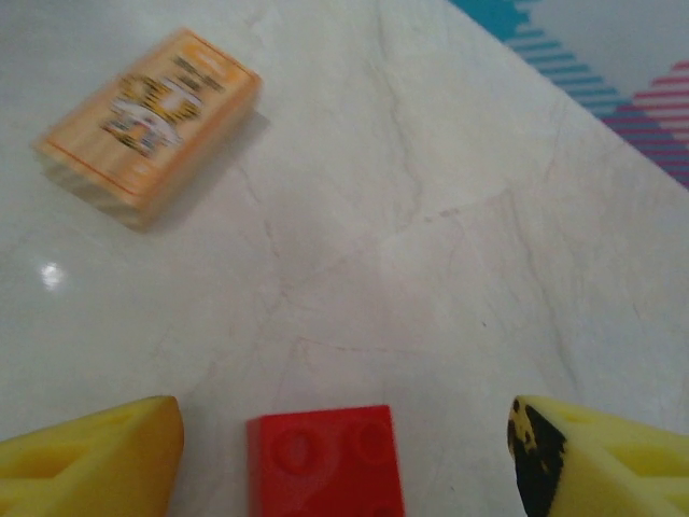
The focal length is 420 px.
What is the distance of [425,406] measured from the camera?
0.12 m

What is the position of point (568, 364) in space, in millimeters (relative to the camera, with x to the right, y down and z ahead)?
(83, 38, 152)

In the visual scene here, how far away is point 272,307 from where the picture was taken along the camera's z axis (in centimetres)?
12.0

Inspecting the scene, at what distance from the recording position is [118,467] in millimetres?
69

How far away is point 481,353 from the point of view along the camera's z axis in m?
0.14

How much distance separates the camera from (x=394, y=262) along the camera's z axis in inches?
5.56

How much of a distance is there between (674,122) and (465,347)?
0.839 feet

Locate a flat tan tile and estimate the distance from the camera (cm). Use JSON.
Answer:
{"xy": [151, 113], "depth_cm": 11.5}

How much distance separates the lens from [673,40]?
24.5cm

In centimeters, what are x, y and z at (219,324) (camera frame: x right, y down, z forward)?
(-3.2, 1.7, 11.3)

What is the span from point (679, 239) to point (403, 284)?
0.546ft

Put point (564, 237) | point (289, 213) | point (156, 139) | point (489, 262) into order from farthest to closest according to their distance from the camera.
point (564, 237), point (489, 262), point (289, 213), point (156, 139)

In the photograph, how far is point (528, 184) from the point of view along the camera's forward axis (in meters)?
0.18

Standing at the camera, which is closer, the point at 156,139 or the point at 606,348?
the point at 156,139

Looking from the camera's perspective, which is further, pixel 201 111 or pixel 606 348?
pixel 606 348

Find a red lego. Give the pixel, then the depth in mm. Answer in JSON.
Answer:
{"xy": [323, 463], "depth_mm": 88}

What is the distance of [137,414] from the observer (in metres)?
0.08

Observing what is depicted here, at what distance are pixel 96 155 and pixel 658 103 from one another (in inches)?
12.78

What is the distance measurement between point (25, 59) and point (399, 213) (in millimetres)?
124
